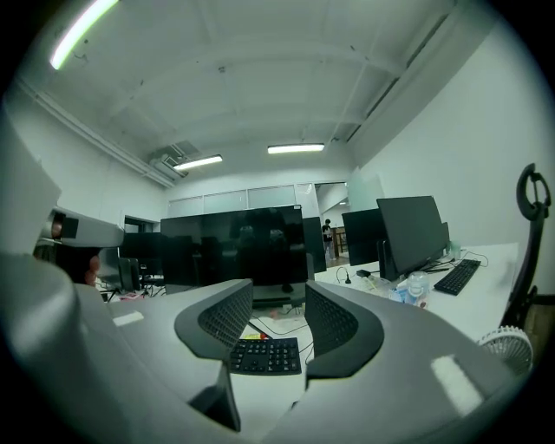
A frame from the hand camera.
how far between the spot at 349,205 and the spot at 346,199
(1) 0.23m
(2) 0.47m
1

what is distance between the spot at 183,154 and the spot at 193,196
(1) 1.10m
(2) 0.60m
1

what's the gap in depth from the spot at 252,111 to the spot at 353,126
(1) 0.89m
(2) 1.66m
(3) 0.47m
3

Tell me the distance between the camera and the spot at 301,316.
(1) 0.29m
(2) 1.29m
(3) 0.47m
(4) 0.78m
3

distance camera the spot at 346,199
(1) 0.74m
(2) 1.54m
(3) 0.35m
(4) 3.22m
4

Work out how far the spot at 193,196 is from the camera's viewpoint.
(1) 5.96m
(2) 11.58m
(3) 3.06m
3

How distant is the spot at 353,126 from the spot at 301,316?
(1) 13.19m
(2) 7.25m
(3) 3.98m
3

Camera-to-spot at 183,154 range?
(1) 0.63m
(2) 0.31m
(3) 2.65m
(4) 1.30m
3

